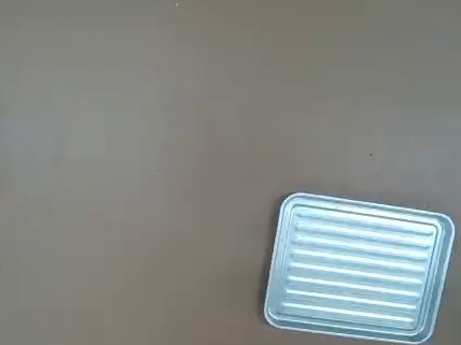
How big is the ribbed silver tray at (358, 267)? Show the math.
Physical size ≈ 25.6 cm
Edges: (272, 257), (443, 282)
Size in the image = sqrt((443 - 272)^2 + (282 - 257)^2) = 173 px
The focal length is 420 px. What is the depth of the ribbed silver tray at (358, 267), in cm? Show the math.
Depth = focal length * physical size / size in the image = 420 * 25.6 / 173 = 62.2 cm
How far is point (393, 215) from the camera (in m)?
0.601
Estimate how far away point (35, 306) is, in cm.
60.4
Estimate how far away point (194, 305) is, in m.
0.612
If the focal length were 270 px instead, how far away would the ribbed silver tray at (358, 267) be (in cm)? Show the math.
Depth = focal length * physical size / size in the image = 270 * 25.6 / 173 = 40.0 cm
